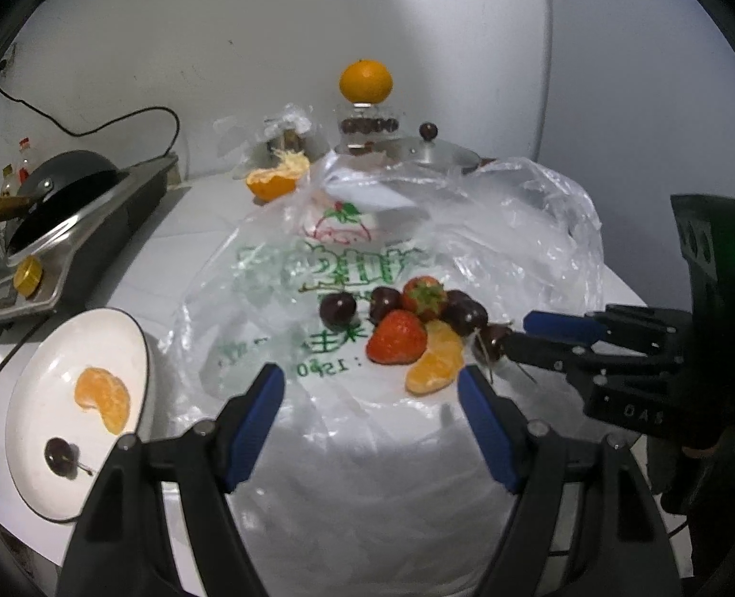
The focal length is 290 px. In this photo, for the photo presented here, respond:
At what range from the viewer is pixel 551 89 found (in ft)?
1.312

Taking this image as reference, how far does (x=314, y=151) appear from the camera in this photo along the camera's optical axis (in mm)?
539

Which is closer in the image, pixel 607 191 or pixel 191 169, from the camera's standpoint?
pixel 607 191

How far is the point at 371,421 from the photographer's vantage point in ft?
0.527

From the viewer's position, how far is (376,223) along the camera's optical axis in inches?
9.48

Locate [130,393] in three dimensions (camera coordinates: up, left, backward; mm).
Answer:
(-67, 165, -146)

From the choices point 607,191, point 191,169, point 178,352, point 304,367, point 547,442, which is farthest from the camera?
point 191,169

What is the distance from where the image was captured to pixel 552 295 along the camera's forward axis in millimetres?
212

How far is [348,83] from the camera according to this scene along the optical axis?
403 millimetres

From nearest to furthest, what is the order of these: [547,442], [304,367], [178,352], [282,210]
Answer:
[547,442], [178,352], [304,367], [282,210]

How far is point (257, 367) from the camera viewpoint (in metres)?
0.185

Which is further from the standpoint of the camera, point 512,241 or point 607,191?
point 607,191

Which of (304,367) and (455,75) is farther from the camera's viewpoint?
(455,75)

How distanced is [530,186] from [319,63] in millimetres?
530

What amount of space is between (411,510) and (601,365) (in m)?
0.117

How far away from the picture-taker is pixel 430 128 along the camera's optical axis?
0.363 meters

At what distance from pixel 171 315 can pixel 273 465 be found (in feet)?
0.557

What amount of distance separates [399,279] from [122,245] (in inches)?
15.13

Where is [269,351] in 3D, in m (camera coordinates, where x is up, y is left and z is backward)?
(-0.037, 0.069, -0.196)

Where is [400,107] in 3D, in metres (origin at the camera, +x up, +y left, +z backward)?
(0.443, -0.077, -0.573)

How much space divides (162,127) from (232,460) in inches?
26.76

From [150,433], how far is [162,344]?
9.1 cm

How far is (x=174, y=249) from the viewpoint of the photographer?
0.998ft
